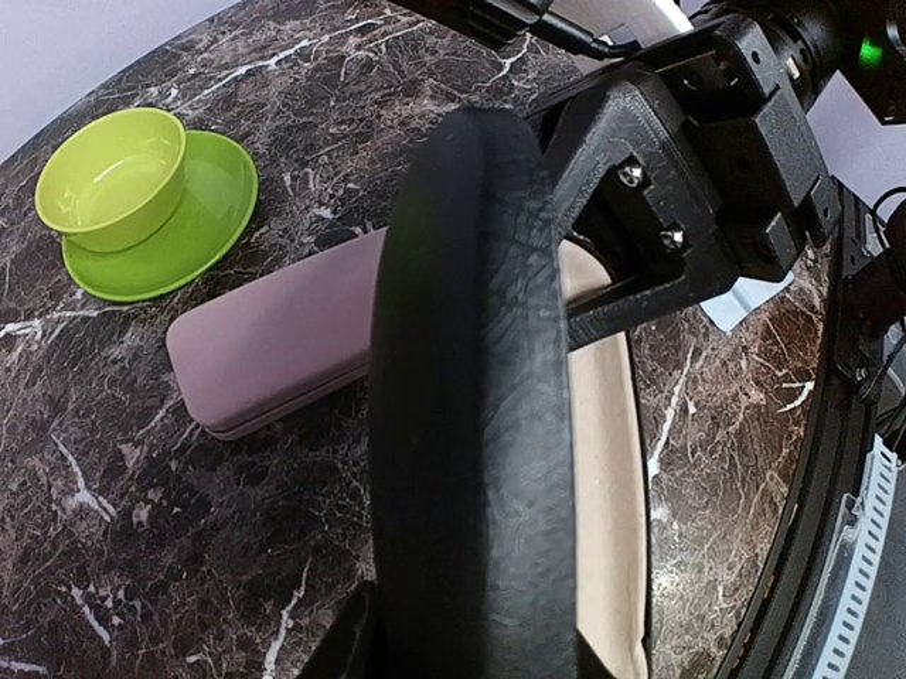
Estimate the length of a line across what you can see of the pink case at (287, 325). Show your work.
Actual span ≈ 7.2 cm
Edges: (265, 277), (319, 396)
Span in pixels = √((319 - 265)² + (396 - 277)²) = 131 px
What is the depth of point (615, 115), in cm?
10.0
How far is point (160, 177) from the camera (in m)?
0.297
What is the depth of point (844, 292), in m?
0.350
